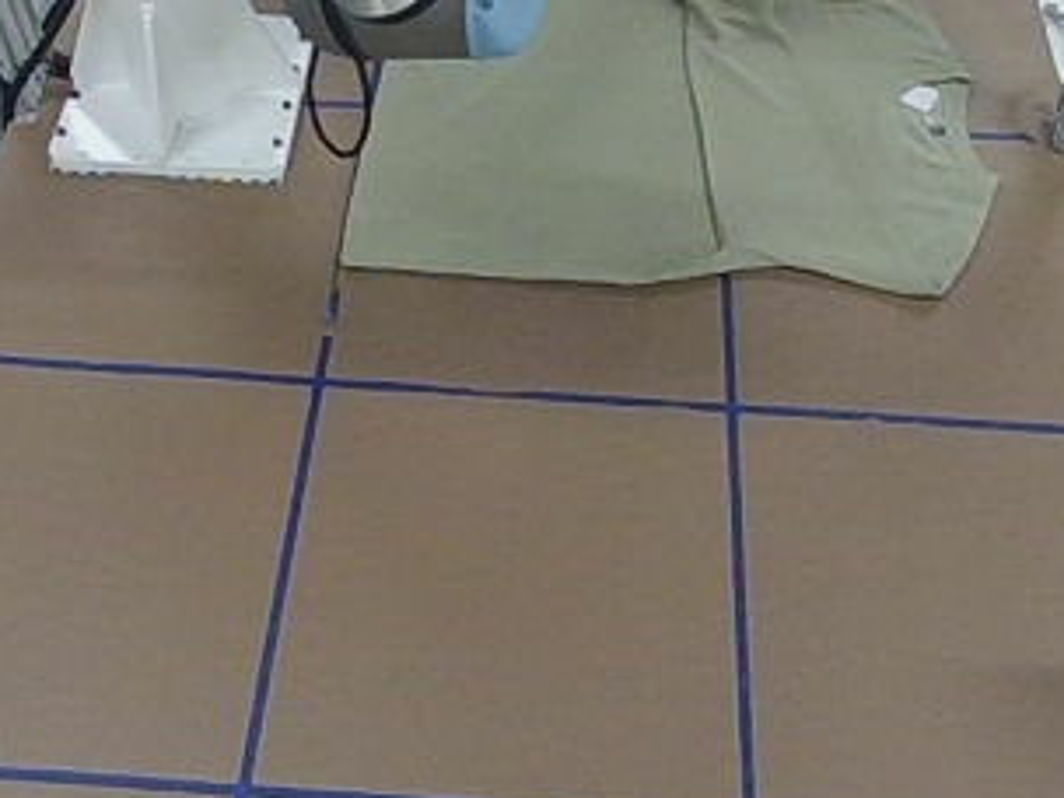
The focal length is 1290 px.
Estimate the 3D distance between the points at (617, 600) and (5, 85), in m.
0.905
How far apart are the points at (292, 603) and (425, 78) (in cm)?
68.6
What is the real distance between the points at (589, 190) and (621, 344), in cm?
21.9
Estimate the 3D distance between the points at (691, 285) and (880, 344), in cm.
19.6
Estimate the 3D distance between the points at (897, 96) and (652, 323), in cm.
44.5
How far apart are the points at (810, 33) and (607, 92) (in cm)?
29.6
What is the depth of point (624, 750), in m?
1.041
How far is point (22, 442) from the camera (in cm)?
121.0
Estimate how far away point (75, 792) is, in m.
1.021
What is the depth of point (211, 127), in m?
1.435
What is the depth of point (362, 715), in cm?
105.6
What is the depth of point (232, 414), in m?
1.230
